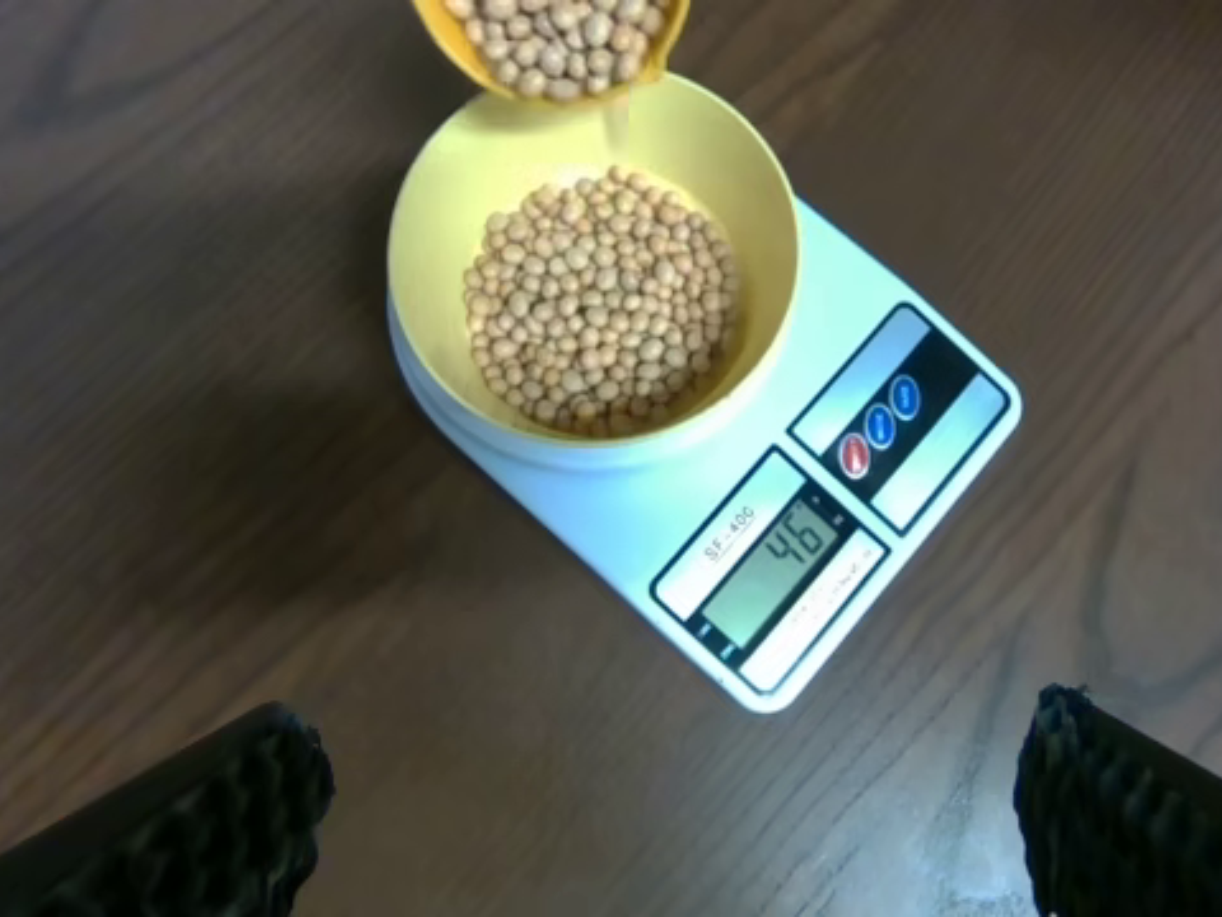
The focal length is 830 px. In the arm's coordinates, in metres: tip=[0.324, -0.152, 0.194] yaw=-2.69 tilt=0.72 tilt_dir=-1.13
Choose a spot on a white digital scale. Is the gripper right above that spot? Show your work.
White digital scale: at (752, 536)
Where the gripper would land: (663, 707)
Offset right in the image ≈ 0.029 m
Offset up in the image ≈ 0.058 m
Image right, in the arm's axes = (cos(yaw), sin(yaw)) = (cos(-2.69), sin(-2.69)) = (-0.900, -0.436)
Image up, in the arm's axes = (-sin(yaw), cos(yaw)) = (0.436, -0.900)
Move = offset right · image right + offset up · image up = 0.029 · (-0.900, -0.436) + 0.058 · (0.436, -0.900) = (-0.001, -0.065) m
Goal = tip + move = (0.324, -0.152) + (-0.001, -0.065) = (0.323, -0.217) m
Distance to move = √((-0.001)² + (-0.065)²) = 0.065 m
Lined up (within 0.02 m)? 0.065 ≥ 0.02, so no
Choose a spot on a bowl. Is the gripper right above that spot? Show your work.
Bowl: at (507, 149)
Where the gripper would land: (663, 707)
Offset right in the image ≈ -0.054 m
Offset up in the image ≈ 0.175 m
Image right, in the arm's axes = (cos(yaw), sin(yaw)) = (cos(-2.69), sin(-2.69)) = (-0.900, -0.436)
Image up, in the arm's axes = (-sin(yaw), cos(yaw)) = (0.436, -0.900)
Move = offset right · image right + offset up · image up = -0.054 · (-0.900, -0.436) + 0.175 · (0.436, -0.900) = (0.125, -0.134) m
Goal = tip + move = (0.324, -0.152) + (0.125, -0.134) = (0.449, -0.286) m
Distance to move = √(0.125² + (-0.134)²) = 0.183 m
Lined up (within 0.02 m)? 0.183 ≥ 0.02, so no
